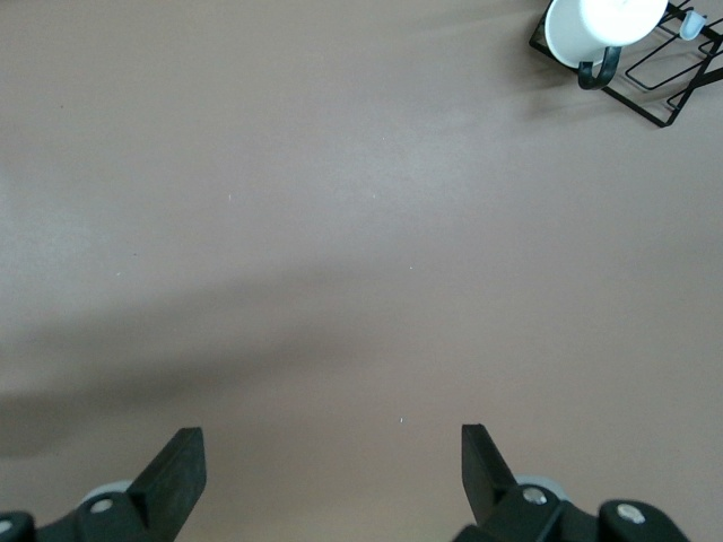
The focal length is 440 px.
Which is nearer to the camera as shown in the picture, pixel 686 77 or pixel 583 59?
pixel 583 59

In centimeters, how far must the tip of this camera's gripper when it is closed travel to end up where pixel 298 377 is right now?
47.7

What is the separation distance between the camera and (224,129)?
1.887 ft

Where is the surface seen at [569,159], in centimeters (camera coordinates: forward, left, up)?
(59.6, -28.2, 15.5)

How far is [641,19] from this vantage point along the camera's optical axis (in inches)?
17.23

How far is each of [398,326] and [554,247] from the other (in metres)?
0.246

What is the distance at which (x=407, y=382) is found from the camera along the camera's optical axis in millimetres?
631

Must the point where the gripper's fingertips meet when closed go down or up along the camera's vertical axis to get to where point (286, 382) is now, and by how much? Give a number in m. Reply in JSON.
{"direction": "down", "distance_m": 0.097}

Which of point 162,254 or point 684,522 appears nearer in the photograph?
point 162,254

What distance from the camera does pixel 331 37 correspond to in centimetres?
56.4

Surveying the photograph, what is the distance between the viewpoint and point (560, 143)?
59.3cm

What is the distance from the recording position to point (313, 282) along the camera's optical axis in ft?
1.992

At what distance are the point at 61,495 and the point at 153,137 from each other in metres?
0.533

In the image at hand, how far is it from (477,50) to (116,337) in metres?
0.627

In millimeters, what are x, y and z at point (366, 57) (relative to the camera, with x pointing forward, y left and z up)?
(569, -3, 282)

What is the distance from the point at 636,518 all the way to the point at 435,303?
527 mm

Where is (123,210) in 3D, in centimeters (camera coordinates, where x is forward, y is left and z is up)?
(58.5, 32.4, 8.4)

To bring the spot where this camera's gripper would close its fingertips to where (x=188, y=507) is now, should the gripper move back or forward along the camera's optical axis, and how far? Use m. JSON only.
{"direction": "back", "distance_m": 0.028}

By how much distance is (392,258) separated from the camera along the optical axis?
0.606 meters

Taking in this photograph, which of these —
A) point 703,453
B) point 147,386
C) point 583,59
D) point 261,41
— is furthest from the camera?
point 703,453

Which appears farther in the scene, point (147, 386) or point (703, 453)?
point (703, 453)

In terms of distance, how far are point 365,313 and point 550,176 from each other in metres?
0.318

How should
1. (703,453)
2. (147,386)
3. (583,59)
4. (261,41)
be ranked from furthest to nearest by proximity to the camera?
(703,453) > (147,386) > (261,41) > (583,59)

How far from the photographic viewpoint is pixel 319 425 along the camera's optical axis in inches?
25.02

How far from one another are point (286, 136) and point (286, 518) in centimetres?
55.8

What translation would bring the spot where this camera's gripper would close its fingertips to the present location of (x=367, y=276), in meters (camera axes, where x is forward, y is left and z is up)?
(0.445, -0.015, 0.055)

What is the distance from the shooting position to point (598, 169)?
599mm
